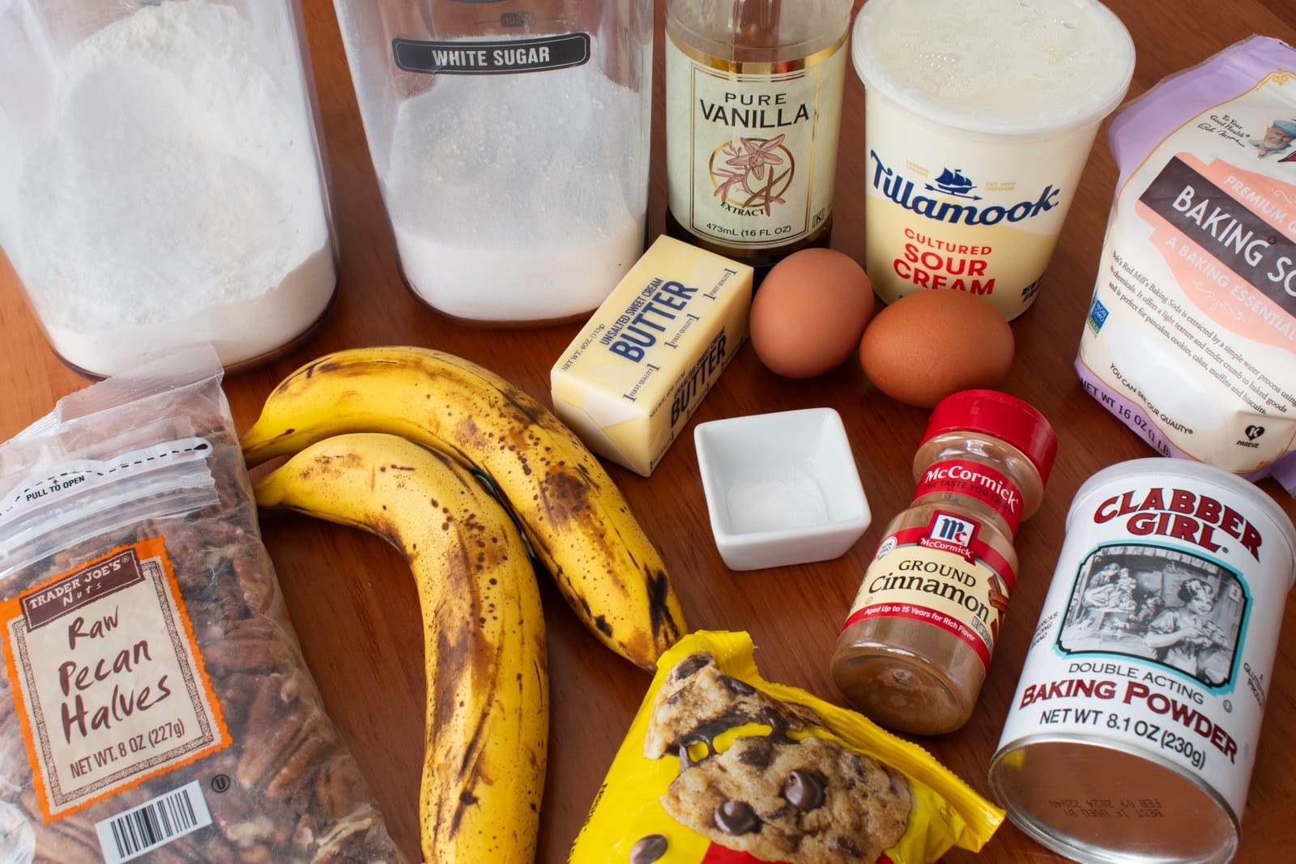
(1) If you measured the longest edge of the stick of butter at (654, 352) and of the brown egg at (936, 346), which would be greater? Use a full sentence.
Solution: Physically, out of the brown egg at (936, 346) and the stick of butter at (654, 352), the larger is the stick of butter.
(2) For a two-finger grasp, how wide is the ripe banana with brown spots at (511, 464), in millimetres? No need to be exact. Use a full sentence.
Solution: The ripe banana with brown spots at (511, 464) measures 31 mm across.
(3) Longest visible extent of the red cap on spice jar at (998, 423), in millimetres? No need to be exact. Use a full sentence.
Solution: The longest measurement of the red cap on spice jar at (998, 423) is around 42 mm.
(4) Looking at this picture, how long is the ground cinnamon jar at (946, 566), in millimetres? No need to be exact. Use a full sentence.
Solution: The maximum extent of the ground cinnamon jar at (946, 566) is roughly 112 mm.
